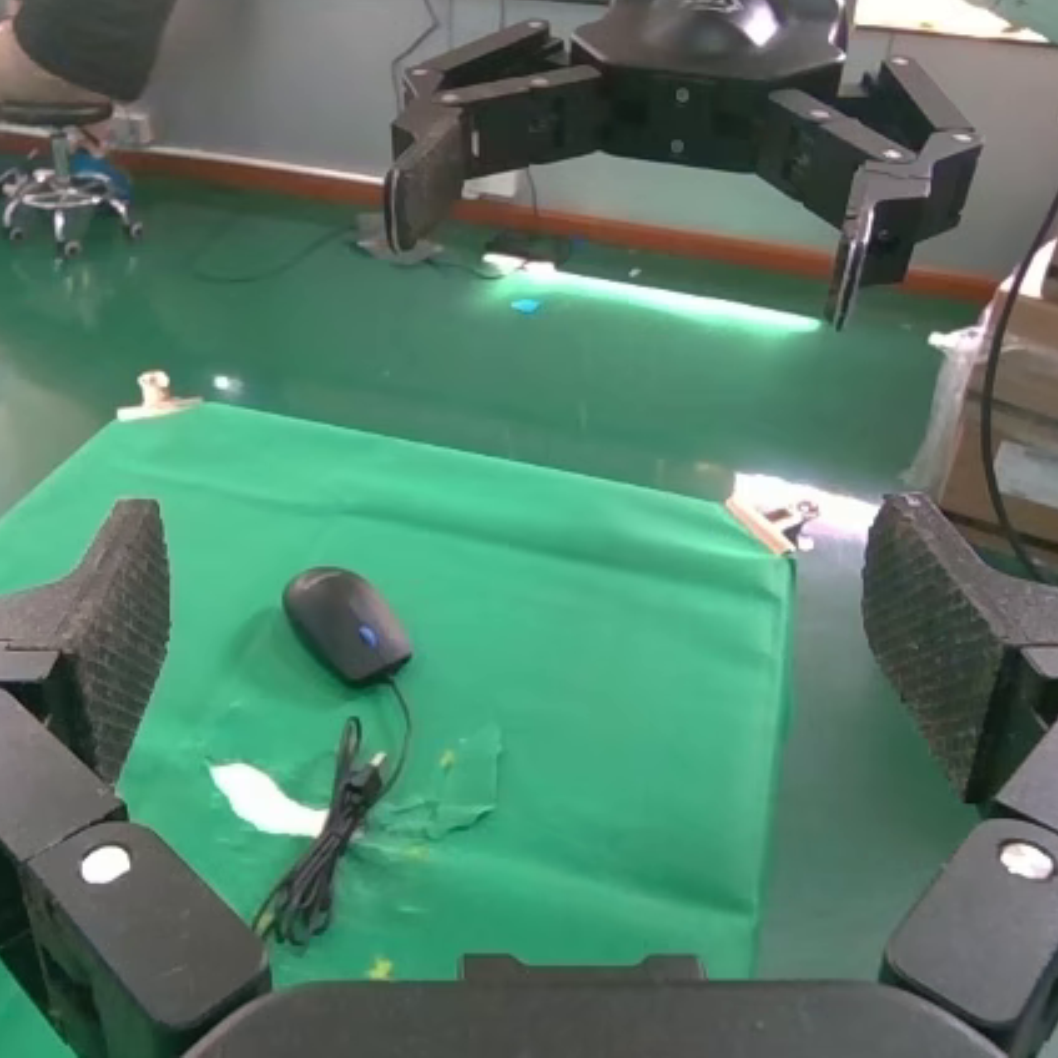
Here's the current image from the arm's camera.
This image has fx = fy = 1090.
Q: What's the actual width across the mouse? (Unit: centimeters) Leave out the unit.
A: 5.8
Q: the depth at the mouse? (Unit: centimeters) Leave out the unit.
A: 72.0
